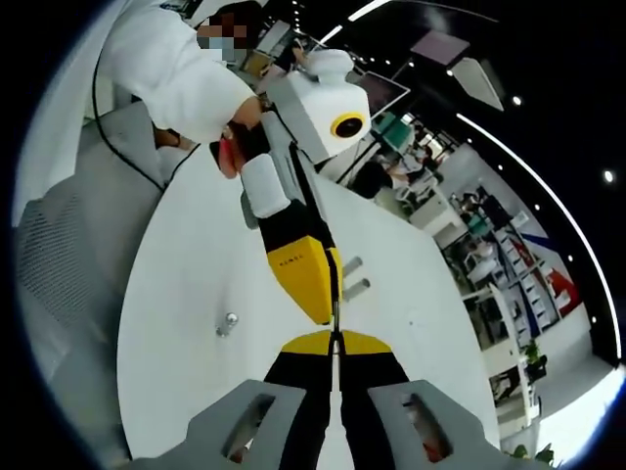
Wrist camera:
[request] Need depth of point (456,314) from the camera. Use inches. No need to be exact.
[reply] Approx. 28 in.
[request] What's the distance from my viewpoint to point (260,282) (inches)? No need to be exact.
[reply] Approx. 12 in.
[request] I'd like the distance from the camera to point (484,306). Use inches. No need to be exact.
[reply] Approx. 114 in.
